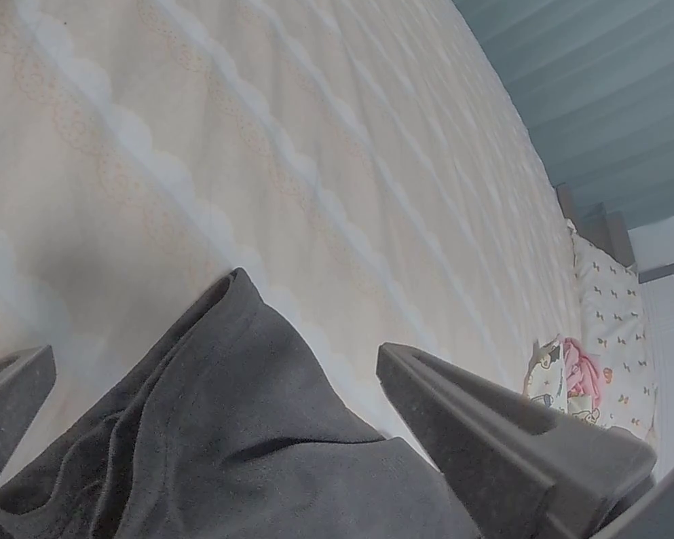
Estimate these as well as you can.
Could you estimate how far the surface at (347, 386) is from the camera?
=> I'd say 21.2 cm.
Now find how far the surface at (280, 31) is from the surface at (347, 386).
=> Approximately 23.8 cm.
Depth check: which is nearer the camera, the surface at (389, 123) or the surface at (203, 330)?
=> The surface at (203, 330).
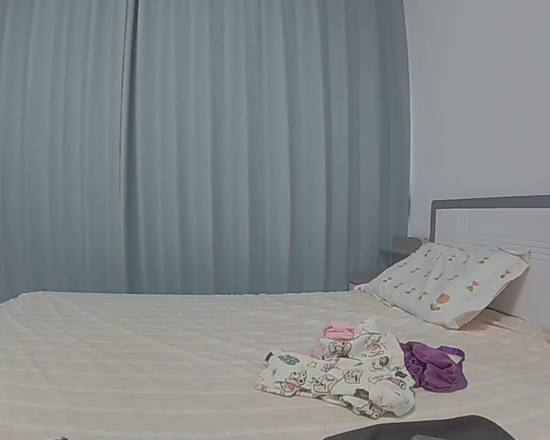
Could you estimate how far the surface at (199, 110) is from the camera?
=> I'd say 195.8 cm.
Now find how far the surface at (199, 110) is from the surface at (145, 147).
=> Approximately 36.1 cm.
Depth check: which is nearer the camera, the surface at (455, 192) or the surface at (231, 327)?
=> The surface at (231, 327).
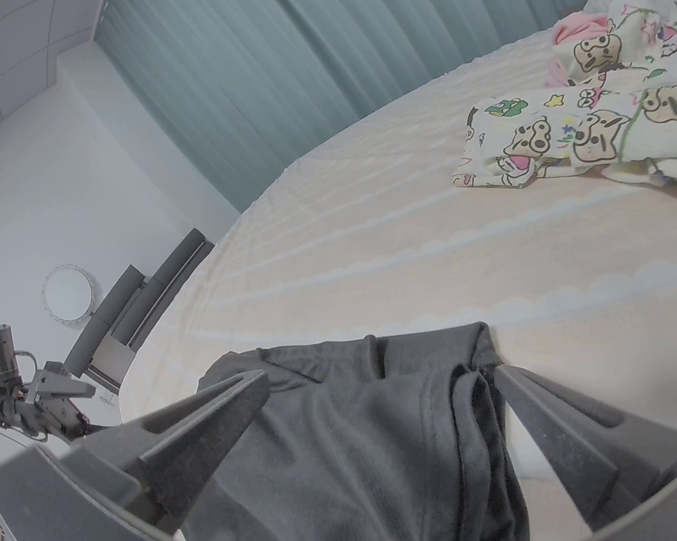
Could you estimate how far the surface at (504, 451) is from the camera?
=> I'd say 8.3 cm.
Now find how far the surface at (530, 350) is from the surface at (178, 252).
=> Approximately 258.1 cm.
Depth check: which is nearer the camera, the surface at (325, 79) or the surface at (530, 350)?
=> The surface at (530, 350).
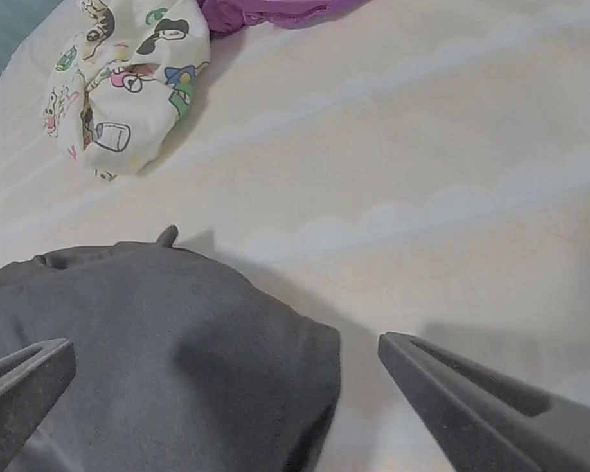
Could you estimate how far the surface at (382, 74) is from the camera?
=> I'd say 16.6 cm.
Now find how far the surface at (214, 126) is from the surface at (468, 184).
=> Approximately 15.7 cm.
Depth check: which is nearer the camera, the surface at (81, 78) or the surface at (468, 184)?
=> The surface at (468, 184).
